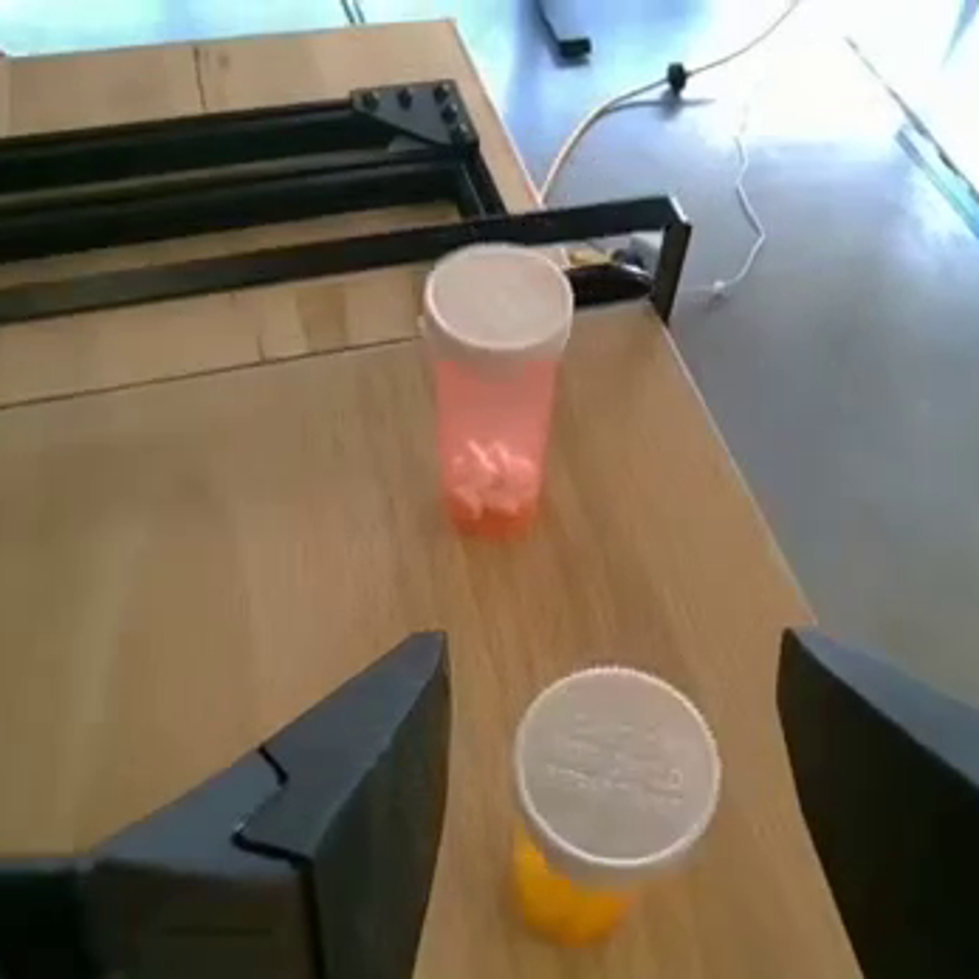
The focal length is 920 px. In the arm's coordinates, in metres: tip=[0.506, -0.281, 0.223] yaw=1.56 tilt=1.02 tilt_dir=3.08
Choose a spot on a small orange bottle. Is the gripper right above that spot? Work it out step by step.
Small orange bottle: pixel (588, 828)
Where the gripper would land: (620, 703)
Error right in the image ≈ -0.005 m
Error up in the image ≈ -0.015 m
Image right, in the arm's axes = (cos(yaw), sin(yaw)) = (cos(1.56), sin(1.56)) = (0.011, 1.000)
Image up, in the arm's axes = (-sin(yaw), cos(yaw)) = (-1.000, 0.011)
Move = error right × image right + error up × image up = -0.005 × (0.011, 1.000) + (-0.015) × (-1.000, 0.011) = (0.015, -0.005) m
New position = tip + move = (0.506, -0.281) + (0.015, -0.005) = (0.521, -0.286) m
Length of the move = √(0.015² + (-0.005)²) = 0.016 m
Lined up (within 0.02 m)? 0.016 < 0.02, so yes
